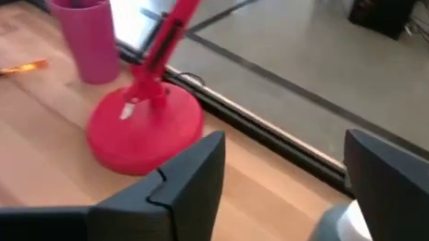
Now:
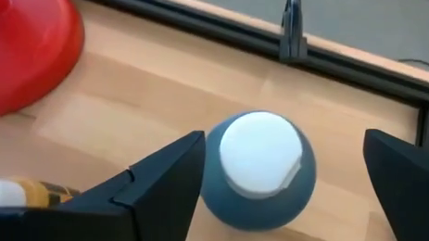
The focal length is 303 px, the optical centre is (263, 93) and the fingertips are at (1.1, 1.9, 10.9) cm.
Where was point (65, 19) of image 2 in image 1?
[198, 120]
